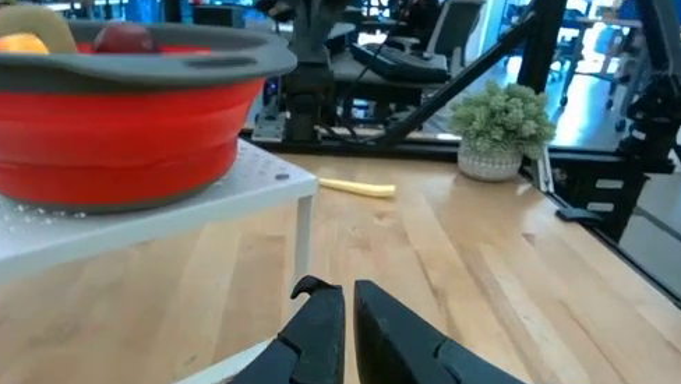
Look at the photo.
- What's the depth to the spot at (503, 349)? No need to be exact.
- 36 centimetres
- What's the depth to the spot at (281, 274)? No need to be exact.
- 43 centimetres
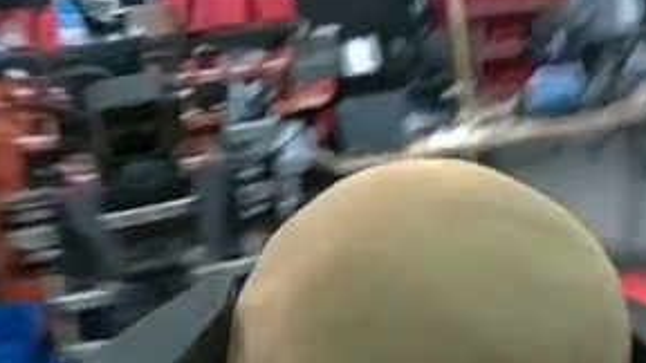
- What's the depth to the spot at (294, 175)? No need to be exact.
- 230 centimetres
- What's the depth to the spot at (335, 164)? No need to be exact.
- 228 centimetres
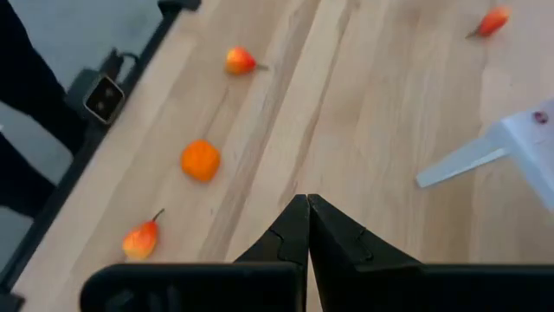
- What's the depth to the spot at (206, 14)? No need to be exact.
- 40 centimetres
- What's the depth to the spot at (278, 254)? No need to be exact.
- 6 centimetres
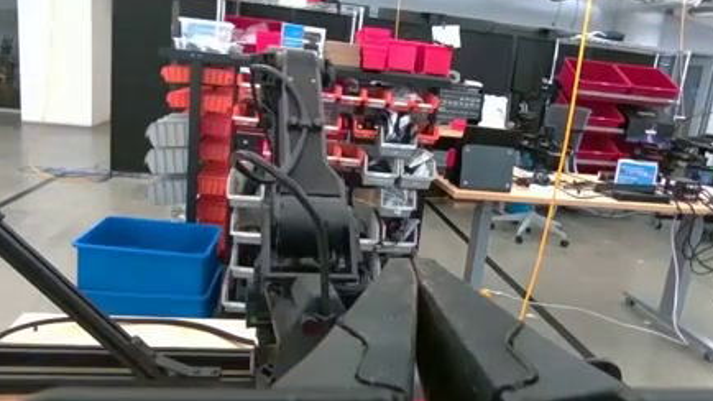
- What's the depth to the spot at (55, 281)? No need to be exact.
- 56 centimetres
- What's the depth to the spot at (467, 362)? No need to be exact.
- 7 centimetres
